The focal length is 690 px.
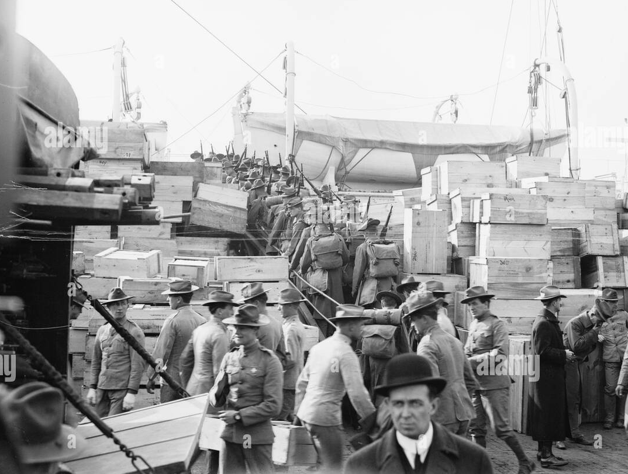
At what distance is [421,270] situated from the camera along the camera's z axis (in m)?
8.93

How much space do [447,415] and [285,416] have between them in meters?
2.01

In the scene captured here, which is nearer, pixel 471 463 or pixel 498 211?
pixel 471 463

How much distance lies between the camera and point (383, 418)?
4597 mm

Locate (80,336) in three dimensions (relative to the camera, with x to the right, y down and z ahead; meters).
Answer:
(-2.56, 1.09, 7.68)

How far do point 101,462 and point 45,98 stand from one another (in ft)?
7.62

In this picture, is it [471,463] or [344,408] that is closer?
[471,463]

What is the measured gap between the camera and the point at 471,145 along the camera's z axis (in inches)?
832

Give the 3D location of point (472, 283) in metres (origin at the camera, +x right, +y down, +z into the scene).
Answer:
(1.99, 0.58, 8.66)

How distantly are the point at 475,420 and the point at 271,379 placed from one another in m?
2.39

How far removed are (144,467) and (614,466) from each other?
4.98 metres

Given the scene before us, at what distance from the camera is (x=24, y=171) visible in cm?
405

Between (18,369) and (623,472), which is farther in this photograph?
(623,472)

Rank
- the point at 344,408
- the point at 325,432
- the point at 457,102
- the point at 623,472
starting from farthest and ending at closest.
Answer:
1. the point at 457,102
2. the point at 344,408
3. the point at 623,472
4. the point at 325,432

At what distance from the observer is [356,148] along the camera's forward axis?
54.8 feet

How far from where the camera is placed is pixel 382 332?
23.3 feet

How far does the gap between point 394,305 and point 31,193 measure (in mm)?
4546

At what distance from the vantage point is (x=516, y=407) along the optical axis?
25.5ft

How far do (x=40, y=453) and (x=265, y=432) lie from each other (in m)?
1.74

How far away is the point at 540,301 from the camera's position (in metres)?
8.07

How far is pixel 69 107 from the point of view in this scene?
500cm

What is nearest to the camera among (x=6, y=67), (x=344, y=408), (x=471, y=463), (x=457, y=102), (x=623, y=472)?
(x=471, y=463)

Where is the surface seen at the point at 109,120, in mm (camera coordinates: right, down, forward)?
(-3502, -1990, 11988)
